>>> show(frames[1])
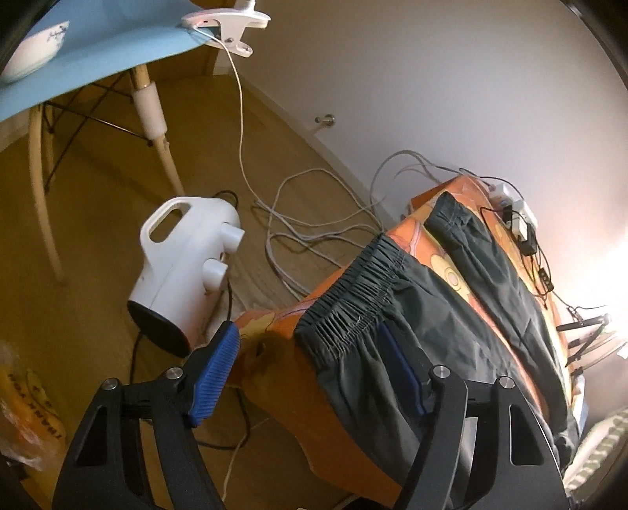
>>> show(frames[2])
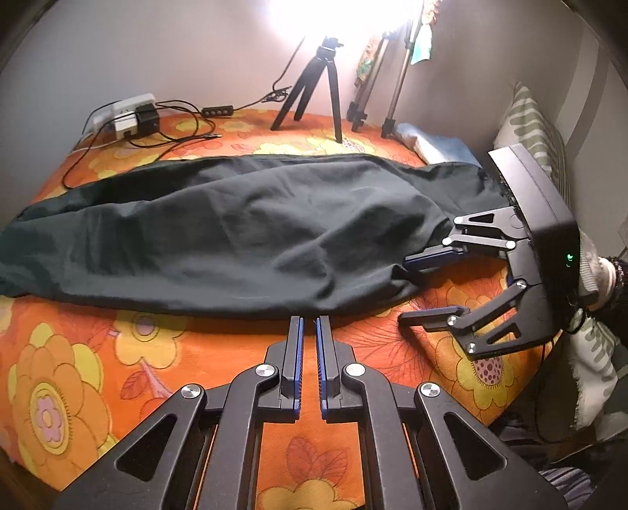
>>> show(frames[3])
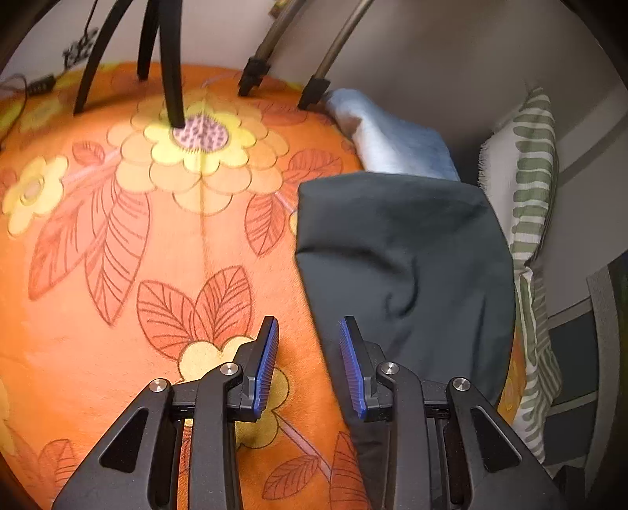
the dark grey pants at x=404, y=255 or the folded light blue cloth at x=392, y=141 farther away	The folded light blue cloth.
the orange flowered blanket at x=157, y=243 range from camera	4.6 in.
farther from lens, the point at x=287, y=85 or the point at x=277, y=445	The point at x=287, y=85.
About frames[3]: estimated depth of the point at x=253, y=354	3.4 in.
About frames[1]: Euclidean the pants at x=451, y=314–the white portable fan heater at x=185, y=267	9.8 in.
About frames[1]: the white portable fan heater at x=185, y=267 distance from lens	8.8 in.
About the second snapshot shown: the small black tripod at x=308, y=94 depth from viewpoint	14.4 in.
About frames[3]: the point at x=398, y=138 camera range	11.1 in.
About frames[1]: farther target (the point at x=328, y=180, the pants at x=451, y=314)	The point at x=328, y=180.
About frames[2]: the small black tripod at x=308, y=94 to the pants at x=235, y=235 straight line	13.4 in.
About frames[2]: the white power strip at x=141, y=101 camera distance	11.6 in.
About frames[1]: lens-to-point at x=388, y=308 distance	5.6 in.
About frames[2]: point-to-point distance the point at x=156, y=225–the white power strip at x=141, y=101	14.1 in.
